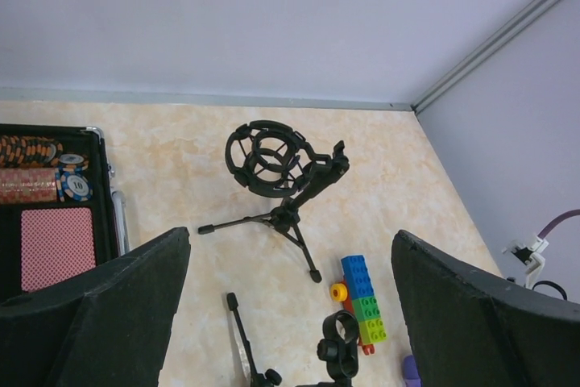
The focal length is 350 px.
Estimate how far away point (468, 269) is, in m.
0.097
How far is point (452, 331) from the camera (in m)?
0.092
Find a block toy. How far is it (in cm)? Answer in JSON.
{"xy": [353, 290], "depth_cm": 52.1}
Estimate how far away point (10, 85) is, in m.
0.461
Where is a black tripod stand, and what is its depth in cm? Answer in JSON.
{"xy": [325, 169], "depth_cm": 39.2}
